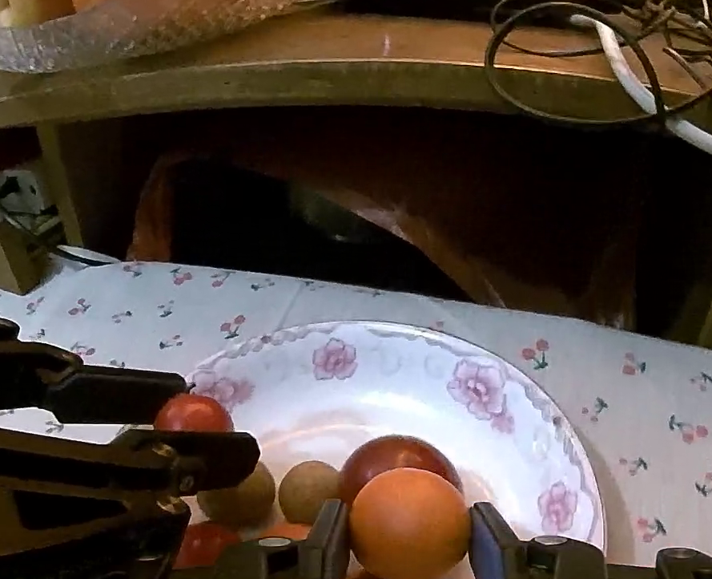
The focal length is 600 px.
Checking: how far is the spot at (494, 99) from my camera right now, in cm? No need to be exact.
23 centimetres.
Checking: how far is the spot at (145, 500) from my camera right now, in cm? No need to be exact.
12 centimetres.
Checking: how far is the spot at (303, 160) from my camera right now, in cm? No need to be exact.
36 centimetres.
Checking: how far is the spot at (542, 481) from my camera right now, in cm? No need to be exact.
19 centimetres.
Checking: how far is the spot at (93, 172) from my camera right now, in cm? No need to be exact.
38 centimetres.
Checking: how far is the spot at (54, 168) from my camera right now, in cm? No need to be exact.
37 centimetres.
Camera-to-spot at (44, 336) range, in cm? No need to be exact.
33 centimetres.
